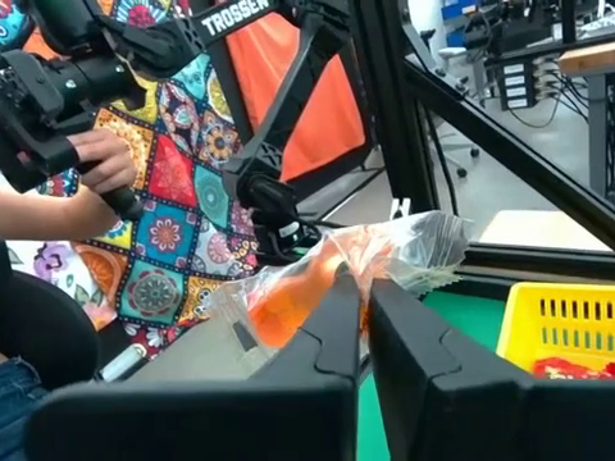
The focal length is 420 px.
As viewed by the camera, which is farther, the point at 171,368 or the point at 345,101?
the point at 345,101

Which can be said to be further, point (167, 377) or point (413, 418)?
point (167, 377)

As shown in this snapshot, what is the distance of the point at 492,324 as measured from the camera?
368 millimetres

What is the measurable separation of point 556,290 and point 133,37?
1.414 ft

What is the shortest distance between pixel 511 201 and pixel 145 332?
76.46 inches

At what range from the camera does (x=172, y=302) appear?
2.140 metres

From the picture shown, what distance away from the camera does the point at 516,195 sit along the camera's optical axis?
2124 mm

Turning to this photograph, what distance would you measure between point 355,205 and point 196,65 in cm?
131.5

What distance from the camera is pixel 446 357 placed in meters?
0.063

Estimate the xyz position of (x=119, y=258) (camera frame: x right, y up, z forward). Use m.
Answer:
(-0.878, -0.129, 1.961)

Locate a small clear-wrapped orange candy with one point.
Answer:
(292, 301)

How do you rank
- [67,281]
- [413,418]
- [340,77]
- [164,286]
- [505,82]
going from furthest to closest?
[340,77] > [164,286] > [67,281] > [505,82] > [413,418]

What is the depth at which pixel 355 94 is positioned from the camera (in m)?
3.339

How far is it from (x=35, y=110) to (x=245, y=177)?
25.1cm

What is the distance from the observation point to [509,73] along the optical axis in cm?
153.7

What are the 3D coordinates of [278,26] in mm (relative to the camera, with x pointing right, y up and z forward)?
(-189, 1354, 2738)

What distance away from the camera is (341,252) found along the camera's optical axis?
0.108 meters

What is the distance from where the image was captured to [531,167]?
0.337 meters
